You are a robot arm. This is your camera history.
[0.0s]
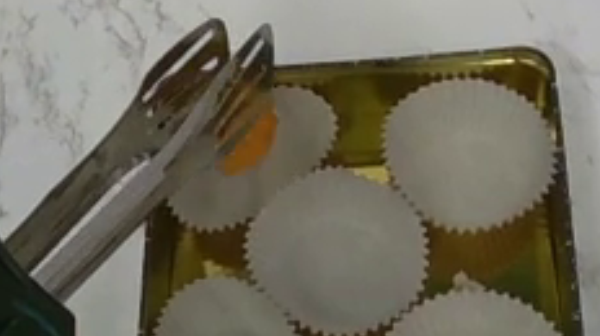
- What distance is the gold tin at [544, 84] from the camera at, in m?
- 0.421 m
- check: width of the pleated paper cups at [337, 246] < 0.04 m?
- nope
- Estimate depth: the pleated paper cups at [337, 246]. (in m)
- 0.423 m
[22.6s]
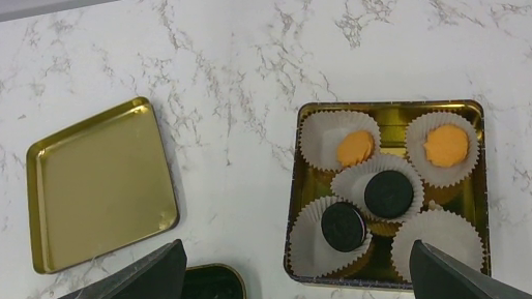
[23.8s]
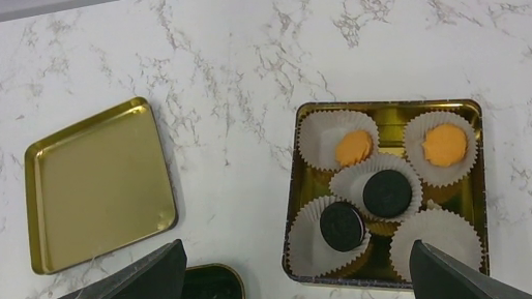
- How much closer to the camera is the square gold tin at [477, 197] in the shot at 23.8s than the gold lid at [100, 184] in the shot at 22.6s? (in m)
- 0.122 m
